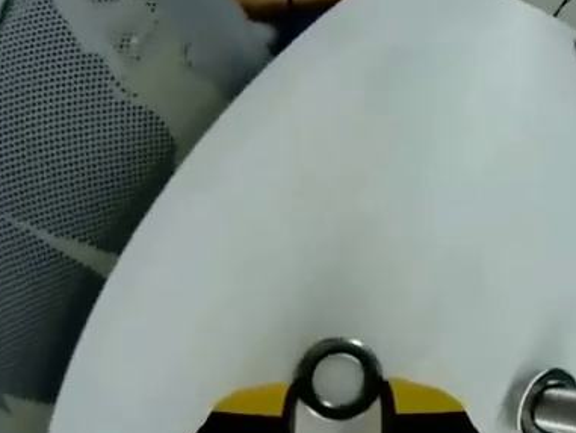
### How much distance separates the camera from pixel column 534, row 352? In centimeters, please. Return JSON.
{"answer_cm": 10.7}

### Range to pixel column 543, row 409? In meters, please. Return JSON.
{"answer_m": 0.081}

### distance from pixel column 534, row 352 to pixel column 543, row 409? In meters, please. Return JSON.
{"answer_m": 0.032}

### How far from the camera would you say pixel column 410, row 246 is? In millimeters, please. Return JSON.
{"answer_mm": 140}

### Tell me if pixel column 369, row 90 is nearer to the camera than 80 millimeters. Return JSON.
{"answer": false}

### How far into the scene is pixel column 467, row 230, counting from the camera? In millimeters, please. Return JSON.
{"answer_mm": 138}

